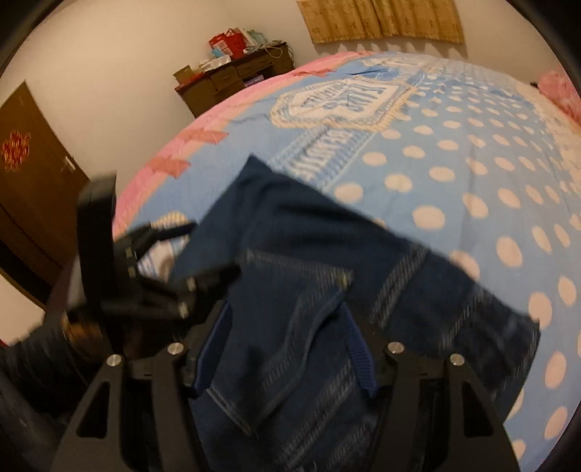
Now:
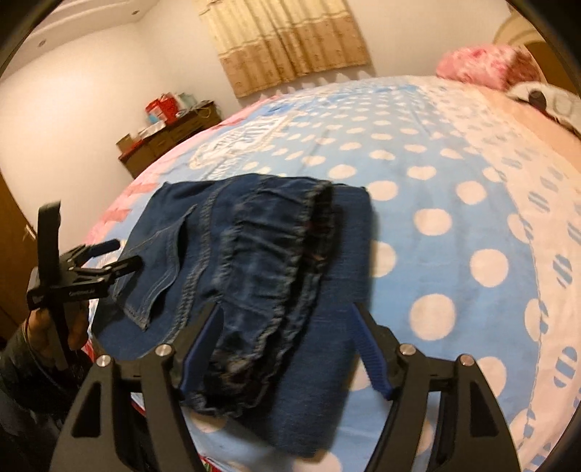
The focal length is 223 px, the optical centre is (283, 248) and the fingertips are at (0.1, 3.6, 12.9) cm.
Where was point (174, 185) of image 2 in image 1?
[276, 183]
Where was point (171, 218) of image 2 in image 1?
[276, 246]
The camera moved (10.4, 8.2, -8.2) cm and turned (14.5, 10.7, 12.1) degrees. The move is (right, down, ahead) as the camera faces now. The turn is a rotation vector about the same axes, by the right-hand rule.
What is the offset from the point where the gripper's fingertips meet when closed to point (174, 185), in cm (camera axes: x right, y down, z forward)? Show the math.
Match in image 1: (276, 183)
Lens distortion: too large to triangulate
Depth ≈ 27.2 cm
Right of the camera ≈ -15.0 cm
Down from the camera ≈ -8.6 cm
From the fingertips = (right, down, depth) - fingertips = (-15.0, -8.6, 27.2) - (0.1, 3.6, 12.9) = (-15.1, -12.2, 14.3) cm
Would the fingertips close on that exact spot? no
